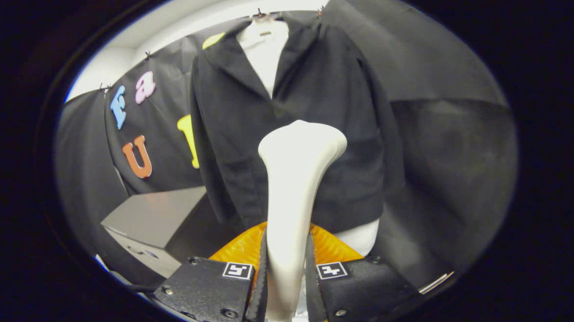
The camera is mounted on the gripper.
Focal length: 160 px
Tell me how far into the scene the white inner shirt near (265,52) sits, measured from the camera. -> 26.4 centimetres.
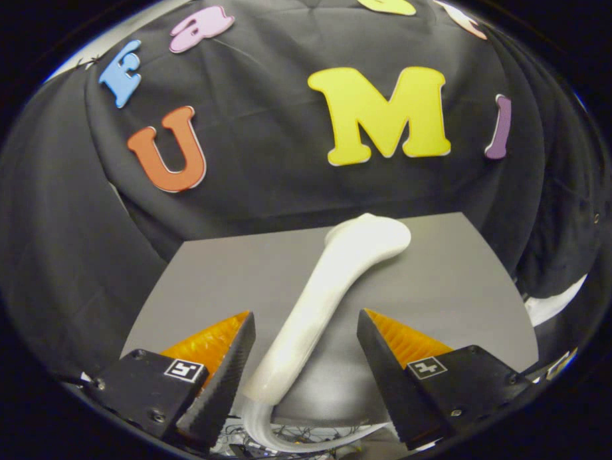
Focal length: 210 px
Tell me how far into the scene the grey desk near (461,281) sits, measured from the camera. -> 19.6 centimetres.
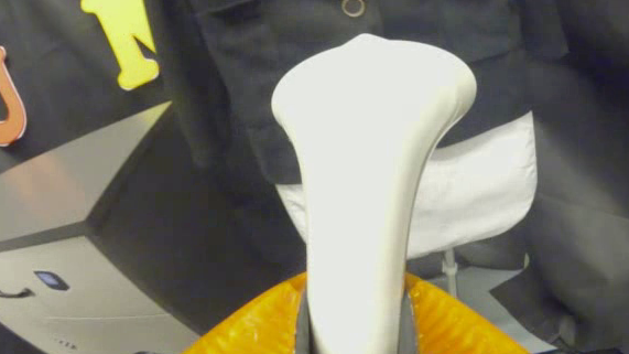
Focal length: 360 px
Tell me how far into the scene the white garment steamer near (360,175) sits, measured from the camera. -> 12.3 centimetres.
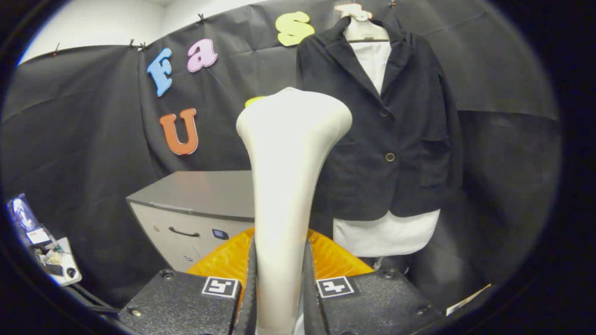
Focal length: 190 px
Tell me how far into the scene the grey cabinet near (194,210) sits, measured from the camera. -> 40.3 centimetres.
